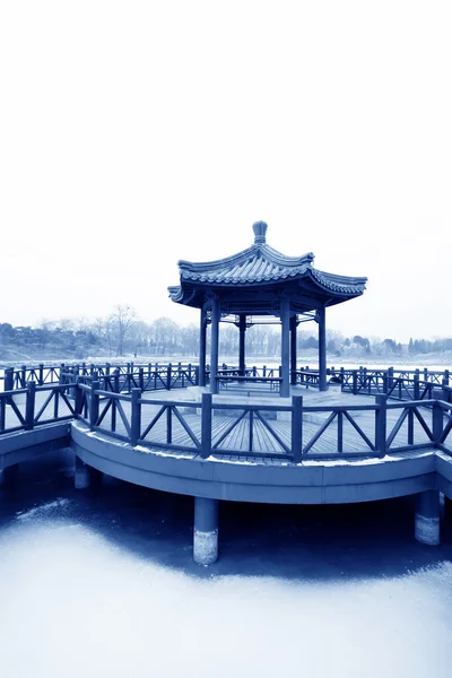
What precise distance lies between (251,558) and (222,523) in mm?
1200

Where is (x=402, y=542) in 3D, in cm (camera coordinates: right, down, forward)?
(297, 343, 590)

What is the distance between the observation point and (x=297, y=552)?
18.6ft

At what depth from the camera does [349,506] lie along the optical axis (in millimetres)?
7379

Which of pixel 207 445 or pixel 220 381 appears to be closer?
pixel 207 445

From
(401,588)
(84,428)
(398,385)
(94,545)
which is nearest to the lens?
(401,588)

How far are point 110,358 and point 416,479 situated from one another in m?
45.2

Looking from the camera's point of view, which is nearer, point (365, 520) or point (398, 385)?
point (365, 520)

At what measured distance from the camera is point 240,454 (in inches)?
206

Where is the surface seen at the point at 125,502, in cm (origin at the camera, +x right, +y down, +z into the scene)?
(-213, 348, 748)

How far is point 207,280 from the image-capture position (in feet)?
26.2

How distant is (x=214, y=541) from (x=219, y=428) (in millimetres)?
2318

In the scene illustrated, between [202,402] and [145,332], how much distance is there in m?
76.3

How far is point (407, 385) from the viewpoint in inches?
498

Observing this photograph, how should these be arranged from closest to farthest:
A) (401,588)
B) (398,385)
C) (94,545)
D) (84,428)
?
(401,588) → (94,545) → (84,428) → (398,385)

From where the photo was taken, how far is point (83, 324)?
256 ft

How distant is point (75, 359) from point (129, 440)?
141 feet

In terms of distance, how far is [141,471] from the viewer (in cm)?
571

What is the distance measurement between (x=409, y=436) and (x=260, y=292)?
4555mm

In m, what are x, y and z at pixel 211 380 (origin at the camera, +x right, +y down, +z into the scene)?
(-0.35, 1.03, 8.81)

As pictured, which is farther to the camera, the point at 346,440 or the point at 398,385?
the point at 398,385

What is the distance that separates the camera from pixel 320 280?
8086mm

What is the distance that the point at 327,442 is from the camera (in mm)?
6375
